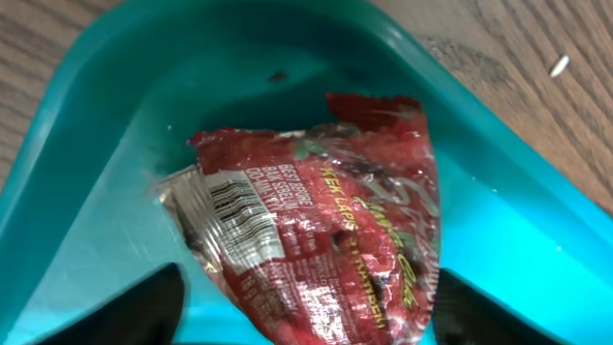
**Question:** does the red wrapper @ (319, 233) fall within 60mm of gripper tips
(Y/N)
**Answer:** Y

